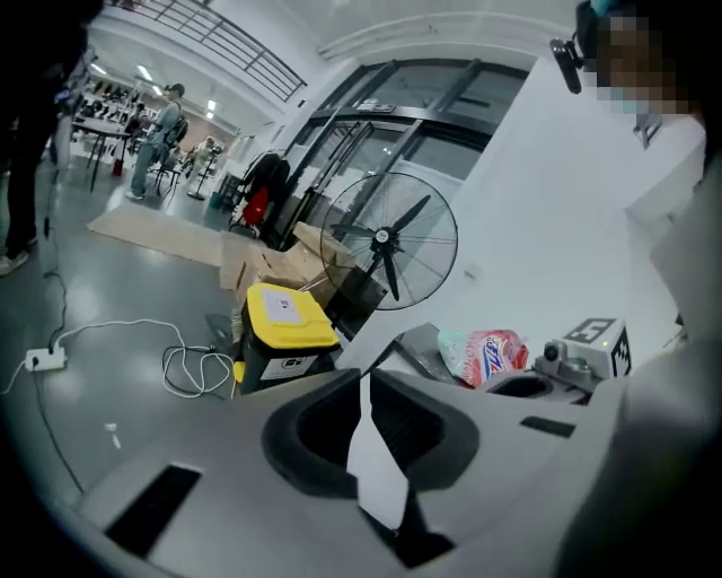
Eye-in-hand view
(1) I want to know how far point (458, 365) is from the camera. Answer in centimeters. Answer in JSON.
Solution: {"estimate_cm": 39}
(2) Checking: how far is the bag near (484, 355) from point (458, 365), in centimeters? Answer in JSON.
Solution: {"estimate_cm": 8}
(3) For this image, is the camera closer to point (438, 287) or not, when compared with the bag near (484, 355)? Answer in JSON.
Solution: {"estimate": false}
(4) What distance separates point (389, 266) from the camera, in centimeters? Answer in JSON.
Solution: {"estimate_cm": 91}
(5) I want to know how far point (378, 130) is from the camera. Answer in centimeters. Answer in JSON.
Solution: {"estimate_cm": 180}
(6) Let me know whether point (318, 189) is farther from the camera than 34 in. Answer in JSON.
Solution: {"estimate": true}
